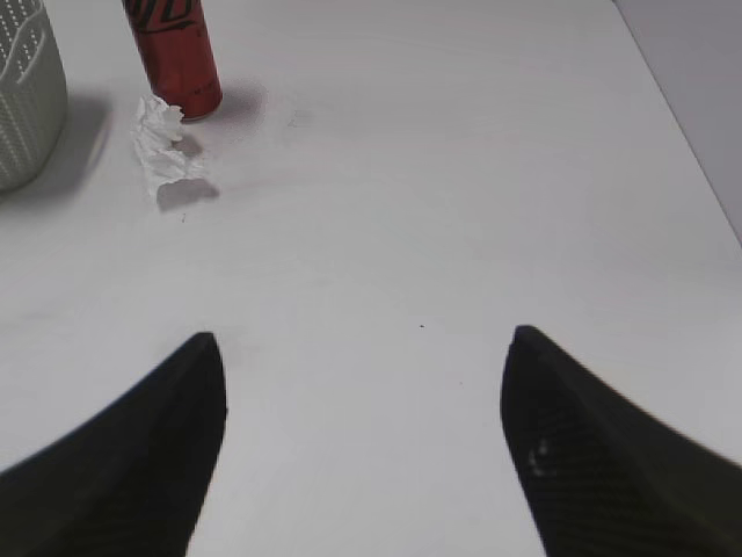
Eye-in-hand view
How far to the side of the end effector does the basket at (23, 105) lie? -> left by 25.1 centimetres
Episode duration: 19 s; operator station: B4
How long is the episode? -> The episode lasts 19 s.
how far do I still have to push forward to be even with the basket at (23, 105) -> ~34.5 centimetres
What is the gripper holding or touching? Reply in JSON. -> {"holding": null, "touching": null}
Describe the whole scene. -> Two dark gripper fingers reach in from the bottom of the view over a plain white surface. At the top left are a red can with dark markings, a crumpled piece of white tissue and the edge of a light perforated container. The rest of the surface is nearly bare, with a few tiny dark specks.
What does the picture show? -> A mostly empty white surface seen past two dark gripper fingers, with a red can, a crumpled white tissue and part of a perforated container near the top left.
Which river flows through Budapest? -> The Danube
